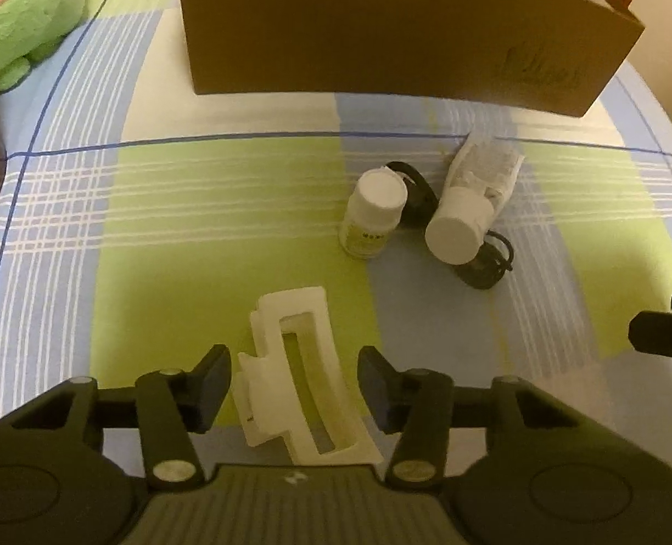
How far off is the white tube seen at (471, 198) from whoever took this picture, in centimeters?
19.2
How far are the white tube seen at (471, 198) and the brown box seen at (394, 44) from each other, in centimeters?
12.1
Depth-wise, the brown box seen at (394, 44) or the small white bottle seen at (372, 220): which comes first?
small white bottle
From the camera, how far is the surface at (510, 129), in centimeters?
28.8
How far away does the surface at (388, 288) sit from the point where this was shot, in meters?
0.218
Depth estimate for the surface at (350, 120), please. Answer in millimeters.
264
